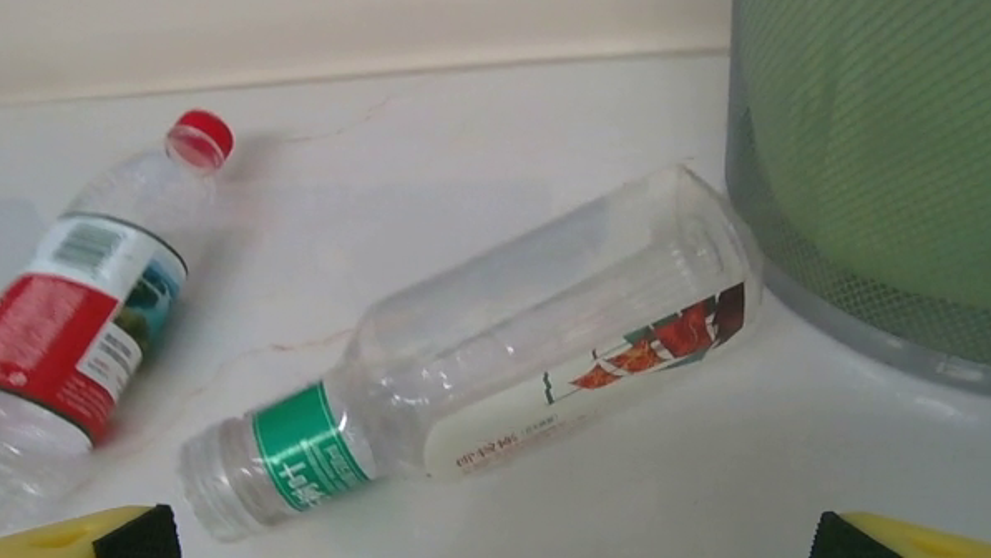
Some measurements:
### Starting from the middle of the photo, should the arm slide left or right to avoid the bin seen at x=887, y=127? Format: JSON
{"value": "left"}

### Pushing it away from the image centre, which direction does the bin seen at x=887, y=127 go: left or right? Format: JSON
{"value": "right"}

